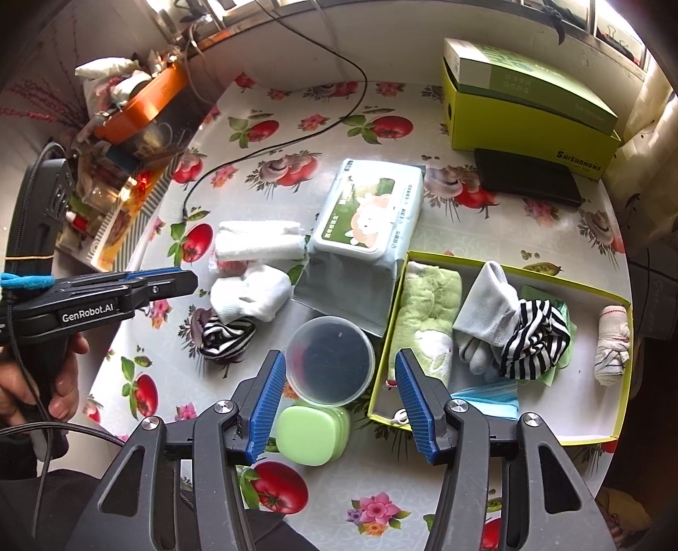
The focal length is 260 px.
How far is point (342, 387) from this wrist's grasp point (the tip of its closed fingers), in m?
0.065

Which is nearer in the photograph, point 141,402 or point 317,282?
point 317,282

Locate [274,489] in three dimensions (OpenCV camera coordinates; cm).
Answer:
(-6.9, 21.6, 21.2)

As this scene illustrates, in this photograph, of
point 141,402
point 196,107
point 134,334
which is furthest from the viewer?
point 196,107

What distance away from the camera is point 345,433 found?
19.3 centimetres

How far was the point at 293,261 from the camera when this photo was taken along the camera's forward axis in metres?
0.297

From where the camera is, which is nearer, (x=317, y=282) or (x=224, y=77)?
(x=317, y=282)

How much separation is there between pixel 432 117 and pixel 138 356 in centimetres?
61.7

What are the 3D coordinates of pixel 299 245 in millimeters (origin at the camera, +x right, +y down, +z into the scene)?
(-43, -47, 282)

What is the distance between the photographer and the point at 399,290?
221 millimetres

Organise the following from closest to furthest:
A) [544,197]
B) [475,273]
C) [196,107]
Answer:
[475,273] < [544,197] < [196,107]

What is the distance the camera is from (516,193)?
0.845 feet

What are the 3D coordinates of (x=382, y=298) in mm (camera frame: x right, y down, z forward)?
(37, 8, 214)

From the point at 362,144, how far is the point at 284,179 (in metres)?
0.127

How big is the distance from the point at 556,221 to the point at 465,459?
327mm

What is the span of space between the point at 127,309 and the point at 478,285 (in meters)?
0.250

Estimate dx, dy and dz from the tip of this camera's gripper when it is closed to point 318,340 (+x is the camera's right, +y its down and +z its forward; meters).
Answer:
(-0.017, 0.004, 0.070)

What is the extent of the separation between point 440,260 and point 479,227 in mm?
84

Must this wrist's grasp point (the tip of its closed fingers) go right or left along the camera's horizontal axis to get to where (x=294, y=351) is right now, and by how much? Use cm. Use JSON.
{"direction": "left", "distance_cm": 3.6}

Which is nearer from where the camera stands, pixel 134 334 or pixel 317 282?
pixel 317 282

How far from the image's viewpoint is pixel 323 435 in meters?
0.170

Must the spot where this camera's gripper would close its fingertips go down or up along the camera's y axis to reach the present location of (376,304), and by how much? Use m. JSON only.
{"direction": "up", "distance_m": 0.022}

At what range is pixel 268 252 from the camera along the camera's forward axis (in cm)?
27.6

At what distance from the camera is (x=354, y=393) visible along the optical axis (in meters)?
0.179

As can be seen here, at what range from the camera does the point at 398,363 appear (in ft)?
0.373

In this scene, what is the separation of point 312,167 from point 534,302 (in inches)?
12.82

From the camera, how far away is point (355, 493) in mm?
196
